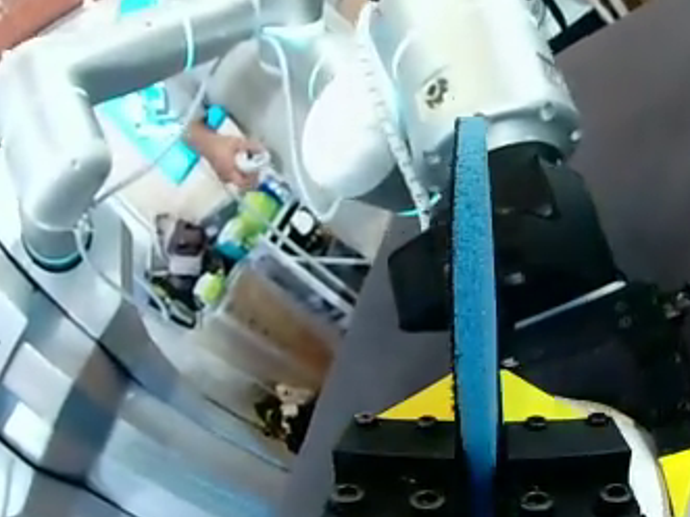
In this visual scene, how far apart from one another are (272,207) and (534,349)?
2.075m

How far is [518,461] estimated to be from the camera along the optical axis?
0.233ft

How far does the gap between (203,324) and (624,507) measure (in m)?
2.220

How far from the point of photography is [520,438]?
0.077 metres

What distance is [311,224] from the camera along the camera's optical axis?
2.235 metres

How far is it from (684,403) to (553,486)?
4.51 inches

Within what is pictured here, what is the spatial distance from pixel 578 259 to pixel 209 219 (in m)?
2.315

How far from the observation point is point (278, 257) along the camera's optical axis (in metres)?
2.123

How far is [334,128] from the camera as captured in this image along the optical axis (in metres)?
0.316

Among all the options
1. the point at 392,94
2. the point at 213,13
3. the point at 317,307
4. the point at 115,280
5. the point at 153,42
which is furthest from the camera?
the point at 317,307

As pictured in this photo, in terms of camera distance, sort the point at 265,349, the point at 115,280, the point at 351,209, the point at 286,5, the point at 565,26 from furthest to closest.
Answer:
the point at 265,349 > the point at 565,26 > the point at 351,209 > the point at 115,280 > the point at 286,5

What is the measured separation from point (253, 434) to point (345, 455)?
87.9 cm

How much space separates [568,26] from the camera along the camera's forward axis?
1.001 metres

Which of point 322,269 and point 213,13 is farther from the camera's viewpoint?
point 322,269

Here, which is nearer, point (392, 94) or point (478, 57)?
point (478, 57)

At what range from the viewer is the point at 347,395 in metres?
0.509

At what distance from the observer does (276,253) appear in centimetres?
211.4

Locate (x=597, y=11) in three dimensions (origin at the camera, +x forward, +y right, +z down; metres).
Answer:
(0.966, 0.687, -0.722)

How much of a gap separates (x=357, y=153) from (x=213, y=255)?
6.832ft

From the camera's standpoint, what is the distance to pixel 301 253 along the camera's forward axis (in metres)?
2.168

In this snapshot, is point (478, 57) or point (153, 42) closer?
point (478, 57)

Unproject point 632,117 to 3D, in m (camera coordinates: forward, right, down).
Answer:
(0.370, 0.295, -0.148)

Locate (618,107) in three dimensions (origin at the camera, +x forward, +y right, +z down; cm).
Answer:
(40.4, 30.1, -17.2)
